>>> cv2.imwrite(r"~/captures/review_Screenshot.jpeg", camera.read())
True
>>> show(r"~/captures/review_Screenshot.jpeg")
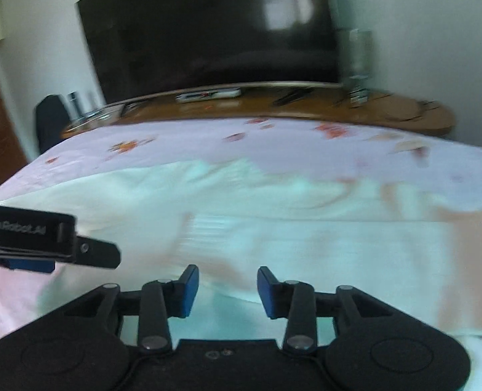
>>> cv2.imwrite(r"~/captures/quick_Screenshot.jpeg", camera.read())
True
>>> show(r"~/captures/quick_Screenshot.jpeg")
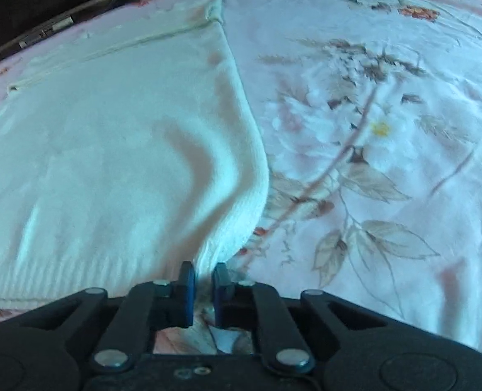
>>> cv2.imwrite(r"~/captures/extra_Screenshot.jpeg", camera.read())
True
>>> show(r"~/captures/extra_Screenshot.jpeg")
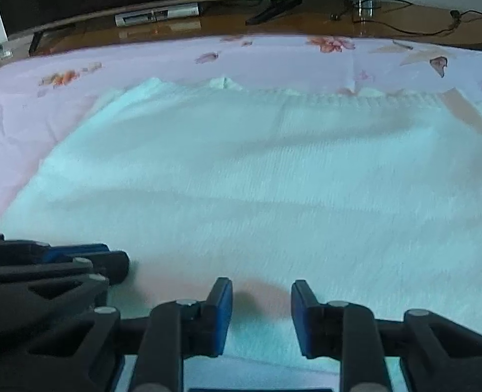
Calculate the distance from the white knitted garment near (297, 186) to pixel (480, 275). 13.3 cm
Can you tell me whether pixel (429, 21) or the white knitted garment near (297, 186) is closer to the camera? the white knitted garment near (297, 186)
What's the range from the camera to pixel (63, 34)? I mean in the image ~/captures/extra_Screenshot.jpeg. 112.0 cm
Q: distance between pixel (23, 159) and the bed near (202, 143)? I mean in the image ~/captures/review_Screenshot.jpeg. 309.2 cm
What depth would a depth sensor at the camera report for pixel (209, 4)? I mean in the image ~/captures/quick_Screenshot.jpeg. 45.9 cm
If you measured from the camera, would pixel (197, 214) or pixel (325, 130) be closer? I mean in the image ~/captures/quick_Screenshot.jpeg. pixel (197, 214)
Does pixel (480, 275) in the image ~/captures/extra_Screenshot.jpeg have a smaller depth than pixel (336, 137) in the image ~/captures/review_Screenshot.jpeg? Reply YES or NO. YES
